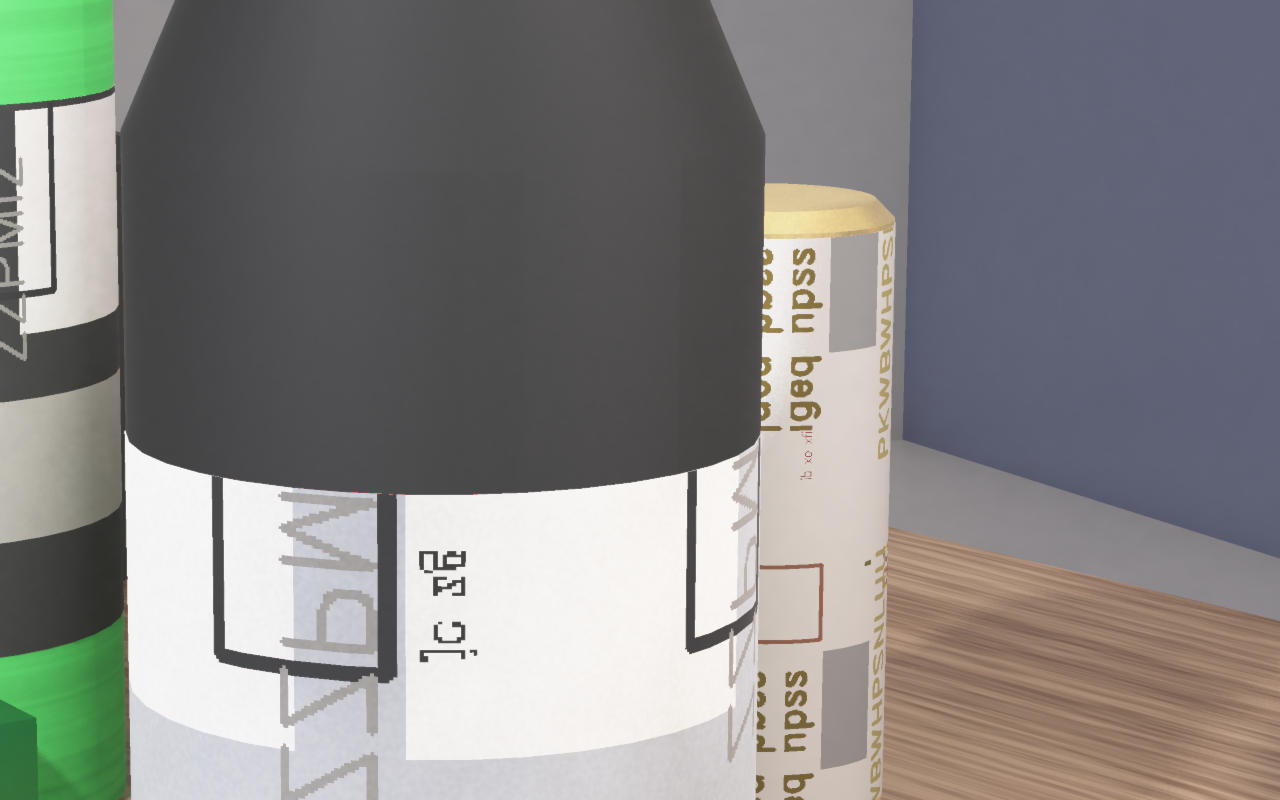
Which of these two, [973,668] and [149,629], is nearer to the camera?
[149,629]

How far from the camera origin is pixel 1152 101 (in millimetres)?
4436

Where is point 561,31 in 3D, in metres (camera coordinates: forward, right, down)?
(0.396, -0.009, -0.040)

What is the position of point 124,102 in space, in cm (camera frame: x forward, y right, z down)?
(431.8, -61.8, -35.6)

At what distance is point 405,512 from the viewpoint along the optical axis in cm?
39.6

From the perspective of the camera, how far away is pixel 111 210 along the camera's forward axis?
76.5 centimetres

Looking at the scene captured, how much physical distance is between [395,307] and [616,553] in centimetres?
3.8

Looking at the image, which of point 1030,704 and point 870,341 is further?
point 1030,704

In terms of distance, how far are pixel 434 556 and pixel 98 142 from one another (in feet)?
1.23

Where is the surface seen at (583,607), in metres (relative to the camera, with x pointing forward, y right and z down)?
(0.403, -0.006, 0.023)

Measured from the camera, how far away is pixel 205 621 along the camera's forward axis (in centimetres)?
40.9

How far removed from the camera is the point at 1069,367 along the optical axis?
15.193 feet

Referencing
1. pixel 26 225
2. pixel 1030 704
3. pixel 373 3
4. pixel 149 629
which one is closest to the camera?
pixel 373 3

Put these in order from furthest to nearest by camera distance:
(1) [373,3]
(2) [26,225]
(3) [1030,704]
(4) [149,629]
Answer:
(3) [1030,704], (2) [26,225], (4) [149,629], (1) [373,3]

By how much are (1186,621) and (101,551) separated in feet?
1.04

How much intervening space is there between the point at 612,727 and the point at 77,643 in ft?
1.23

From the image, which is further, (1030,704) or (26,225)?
(1030,704)

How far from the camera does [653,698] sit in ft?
1.35

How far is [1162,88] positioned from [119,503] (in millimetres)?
3735

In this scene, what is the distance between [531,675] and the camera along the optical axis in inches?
15.82

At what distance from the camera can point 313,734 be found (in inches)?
15.89

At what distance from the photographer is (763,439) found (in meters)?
0.74
